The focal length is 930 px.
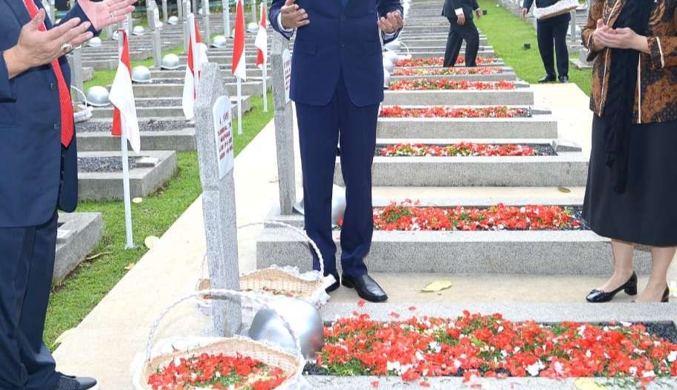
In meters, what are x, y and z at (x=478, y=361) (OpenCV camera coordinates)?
(0.56, 0.66, 3.72)

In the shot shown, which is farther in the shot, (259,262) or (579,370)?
(259,262)

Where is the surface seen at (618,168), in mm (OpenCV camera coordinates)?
(1324, -126, 4349)

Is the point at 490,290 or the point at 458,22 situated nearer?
the point at 490,290

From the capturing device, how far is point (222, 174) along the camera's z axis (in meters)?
3.73

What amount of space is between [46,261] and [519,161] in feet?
14.6

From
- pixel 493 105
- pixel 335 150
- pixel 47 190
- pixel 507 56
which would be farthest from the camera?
pixel 507 56

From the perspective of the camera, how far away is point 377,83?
4798mm

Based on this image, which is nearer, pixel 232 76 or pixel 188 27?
pixel 188 27

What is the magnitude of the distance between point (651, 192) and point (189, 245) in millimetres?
3133

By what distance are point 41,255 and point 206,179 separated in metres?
0.73

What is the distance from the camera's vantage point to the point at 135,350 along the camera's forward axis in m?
4.55

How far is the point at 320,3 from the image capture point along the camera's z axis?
4.72m

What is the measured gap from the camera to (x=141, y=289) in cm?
540

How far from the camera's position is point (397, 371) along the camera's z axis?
3.66m

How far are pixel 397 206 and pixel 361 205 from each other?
1153 mm

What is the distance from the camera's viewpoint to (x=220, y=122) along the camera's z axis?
371 cm

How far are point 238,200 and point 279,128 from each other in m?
1.69

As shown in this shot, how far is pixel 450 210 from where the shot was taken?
612 cm

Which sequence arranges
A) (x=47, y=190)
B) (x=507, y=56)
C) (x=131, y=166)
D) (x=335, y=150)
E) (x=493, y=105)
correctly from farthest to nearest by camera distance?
(x=507, y=56)
(x=493, y=105)
(x=131, y=166)
(x=335, y=150)
(x=47, y=190)

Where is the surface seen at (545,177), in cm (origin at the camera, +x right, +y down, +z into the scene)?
(166, -14, 738)

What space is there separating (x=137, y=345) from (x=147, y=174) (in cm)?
318

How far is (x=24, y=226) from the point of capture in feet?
11.3
